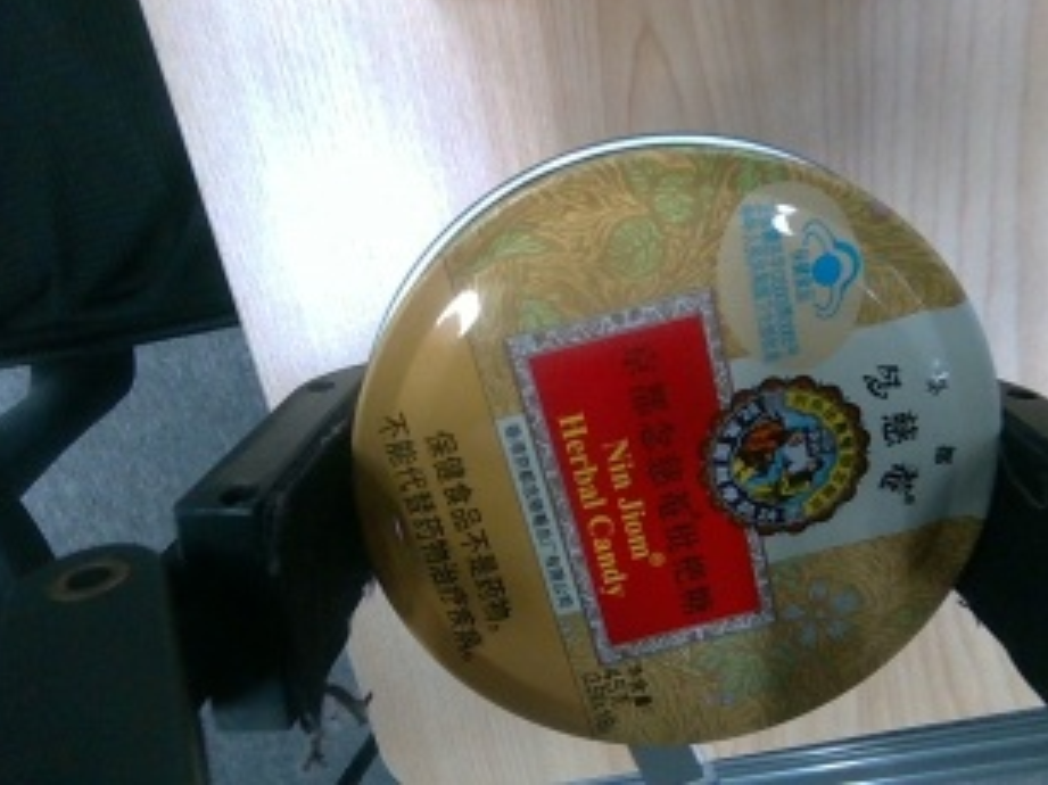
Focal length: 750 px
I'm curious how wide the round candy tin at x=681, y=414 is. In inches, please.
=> Roughly 2.6 inches.
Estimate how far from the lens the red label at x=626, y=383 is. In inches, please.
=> Roughly 2.9 inches.
